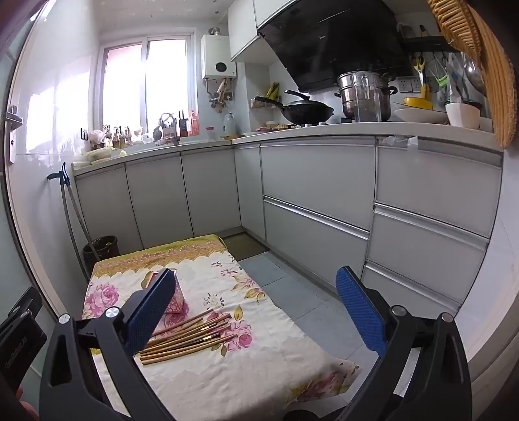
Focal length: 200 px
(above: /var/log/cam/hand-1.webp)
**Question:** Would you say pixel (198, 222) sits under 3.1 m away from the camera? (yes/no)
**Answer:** yes

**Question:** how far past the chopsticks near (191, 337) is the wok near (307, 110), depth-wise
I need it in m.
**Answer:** 0.608

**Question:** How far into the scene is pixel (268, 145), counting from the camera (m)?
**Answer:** 1.043

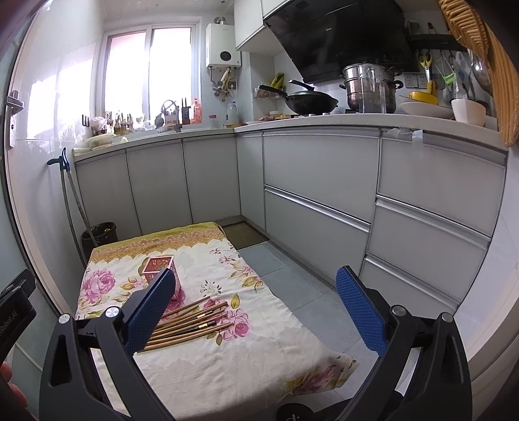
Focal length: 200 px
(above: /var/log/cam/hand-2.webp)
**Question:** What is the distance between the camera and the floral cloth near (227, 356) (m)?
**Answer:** 0.319

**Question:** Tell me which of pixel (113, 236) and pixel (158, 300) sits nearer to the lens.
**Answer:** pixel (158, 300)

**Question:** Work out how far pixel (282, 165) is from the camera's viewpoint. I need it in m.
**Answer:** 1.003

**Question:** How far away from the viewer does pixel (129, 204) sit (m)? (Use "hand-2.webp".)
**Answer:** 1.178

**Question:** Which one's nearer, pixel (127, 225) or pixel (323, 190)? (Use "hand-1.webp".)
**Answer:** pixel (323, 190)

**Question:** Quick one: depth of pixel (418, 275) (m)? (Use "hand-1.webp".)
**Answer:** 0.458

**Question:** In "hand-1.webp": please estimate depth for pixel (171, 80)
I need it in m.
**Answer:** 1.603

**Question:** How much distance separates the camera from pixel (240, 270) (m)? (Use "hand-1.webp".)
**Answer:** 0.661

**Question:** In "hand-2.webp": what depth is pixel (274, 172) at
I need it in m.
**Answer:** 1.083

